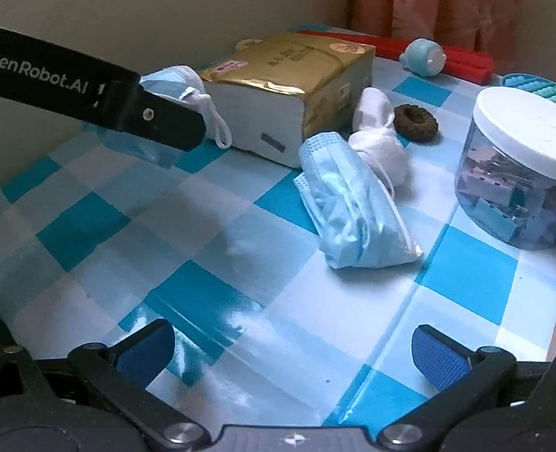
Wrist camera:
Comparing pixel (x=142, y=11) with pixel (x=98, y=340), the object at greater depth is pixel (x=142, y=11).
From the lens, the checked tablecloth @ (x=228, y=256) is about 20 cm away.
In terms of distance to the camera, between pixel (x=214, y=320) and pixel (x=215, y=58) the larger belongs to pixel (x=215, y=58).
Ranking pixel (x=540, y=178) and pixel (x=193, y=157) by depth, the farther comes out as pixel (x=193, y=157).
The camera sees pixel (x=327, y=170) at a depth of 21 cm.
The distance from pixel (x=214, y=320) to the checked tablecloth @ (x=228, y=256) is 4 cm.
